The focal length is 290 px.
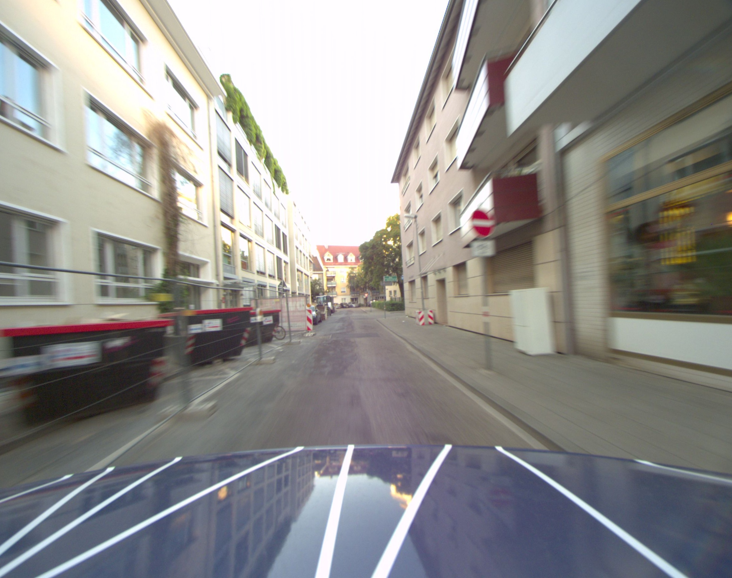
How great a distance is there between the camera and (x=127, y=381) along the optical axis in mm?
4047

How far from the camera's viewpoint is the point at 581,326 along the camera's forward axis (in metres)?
6.02

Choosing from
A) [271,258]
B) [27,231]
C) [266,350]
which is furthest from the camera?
[271,258]

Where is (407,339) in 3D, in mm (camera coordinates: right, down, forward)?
(1654, 2047, 11695)

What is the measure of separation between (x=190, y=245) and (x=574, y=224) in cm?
1379

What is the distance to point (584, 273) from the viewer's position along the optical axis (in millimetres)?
5905

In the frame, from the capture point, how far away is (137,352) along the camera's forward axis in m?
4.09

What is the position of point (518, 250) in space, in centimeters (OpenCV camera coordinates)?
(414, -105, 815)

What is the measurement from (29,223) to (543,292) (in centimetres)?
1196

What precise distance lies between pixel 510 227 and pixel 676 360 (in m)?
3.64

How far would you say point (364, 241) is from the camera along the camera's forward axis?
4175 centimetres

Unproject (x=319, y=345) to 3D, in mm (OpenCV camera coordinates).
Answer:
(-1794, 2175, 10781)

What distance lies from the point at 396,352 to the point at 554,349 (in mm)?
4267

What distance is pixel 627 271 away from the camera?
5.26 m

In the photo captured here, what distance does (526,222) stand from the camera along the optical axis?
21.9ft

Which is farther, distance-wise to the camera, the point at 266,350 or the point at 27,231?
the point at 266,350

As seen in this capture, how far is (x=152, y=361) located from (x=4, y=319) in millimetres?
4762

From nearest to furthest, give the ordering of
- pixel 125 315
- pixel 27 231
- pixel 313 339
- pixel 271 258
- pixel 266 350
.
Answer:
1. pixel 27 231
2. pixel 125 315
3. pixel 266 350
4. pixel 313 339
5. pixel 271 258

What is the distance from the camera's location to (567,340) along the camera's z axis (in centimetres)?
618

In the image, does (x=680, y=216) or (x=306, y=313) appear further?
(x=306, y=313)

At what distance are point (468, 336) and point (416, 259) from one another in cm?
938

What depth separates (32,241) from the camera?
695 centimetres

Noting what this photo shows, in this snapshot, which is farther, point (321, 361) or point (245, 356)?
point (245, 356)
